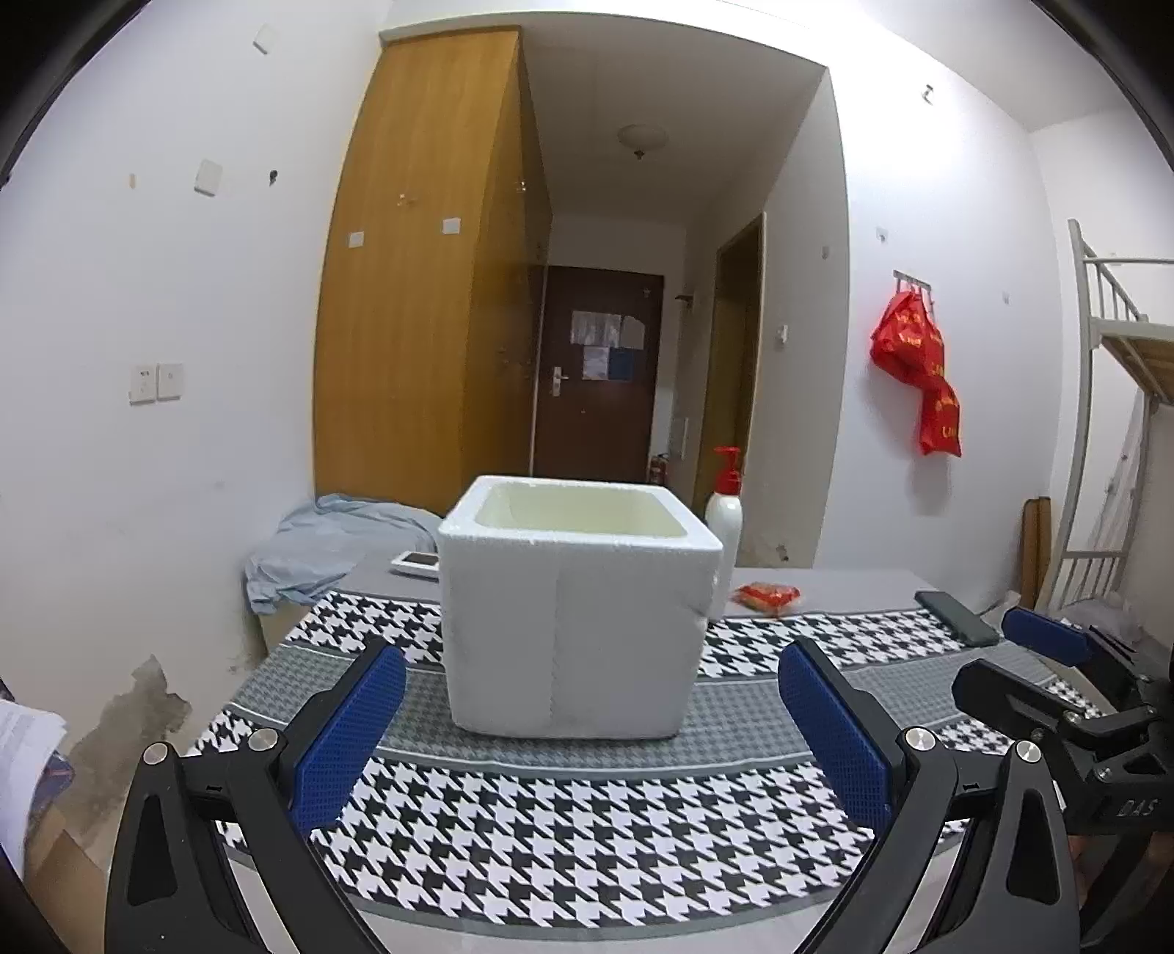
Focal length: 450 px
Is the foam box at (574,610) narrower than 13 cm or not? Format: JSON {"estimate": false}
Looking through the camera, how would the worktop at (587,814) have to move, left/right, up/down and forward/back, to end up at the foam box at (574,610)? [cm] Positive means right and up and forward. Format: JSON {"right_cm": -0.8, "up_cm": 13.4, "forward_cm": 2.7}
